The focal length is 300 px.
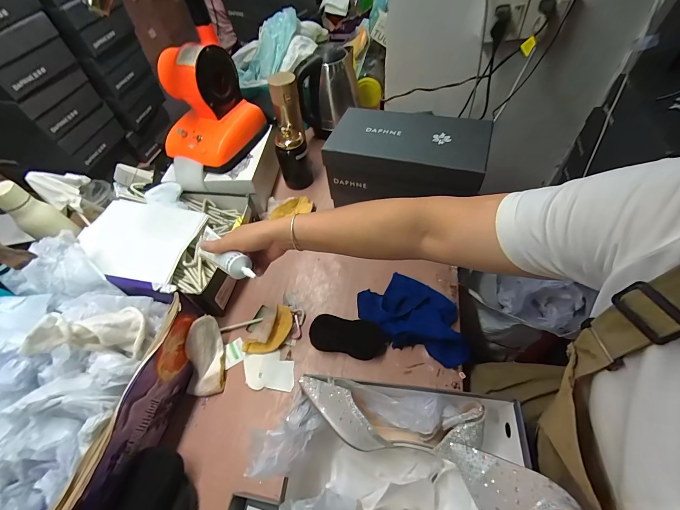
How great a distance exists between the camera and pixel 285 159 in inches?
28.88

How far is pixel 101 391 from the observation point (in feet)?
1.299

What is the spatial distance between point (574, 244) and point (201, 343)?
53.2 cm

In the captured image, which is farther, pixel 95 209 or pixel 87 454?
pixel 95 209

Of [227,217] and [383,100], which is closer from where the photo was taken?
[227,217]

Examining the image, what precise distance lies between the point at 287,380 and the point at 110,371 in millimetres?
256

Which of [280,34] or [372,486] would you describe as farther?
[280,34]

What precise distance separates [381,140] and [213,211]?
1.341ft

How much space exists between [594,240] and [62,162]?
104.3 cm

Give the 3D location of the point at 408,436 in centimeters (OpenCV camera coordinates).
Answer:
(9.6, 25.5, 42.2)

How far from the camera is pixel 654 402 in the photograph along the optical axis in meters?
0.216

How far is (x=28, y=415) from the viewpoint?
37.5 centimetres

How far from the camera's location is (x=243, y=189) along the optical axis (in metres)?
0.689

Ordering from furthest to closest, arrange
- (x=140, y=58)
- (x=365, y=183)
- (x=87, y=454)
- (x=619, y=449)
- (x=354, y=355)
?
1. (x=140, y=58)
2. (x=365, y=183)
3. (x=354, y=355)
4. (x=87, y=454)
5. (x=619, y=449)

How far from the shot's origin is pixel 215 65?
0.629 m

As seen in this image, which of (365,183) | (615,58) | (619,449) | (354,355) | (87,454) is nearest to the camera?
(619,449)

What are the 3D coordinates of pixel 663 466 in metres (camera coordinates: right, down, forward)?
(0.225, 0.147, 0.208)

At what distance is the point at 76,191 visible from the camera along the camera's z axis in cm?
64.5

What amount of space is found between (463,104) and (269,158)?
55.2 centimetres

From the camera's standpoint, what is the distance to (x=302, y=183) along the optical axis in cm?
80.2

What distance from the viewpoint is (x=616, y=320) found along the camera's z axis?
0.723 ft

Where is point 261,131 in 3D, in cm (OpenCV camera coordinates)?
(-19.6, -30.5, 74.4)

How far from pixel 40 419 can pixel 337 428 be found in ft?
1.233
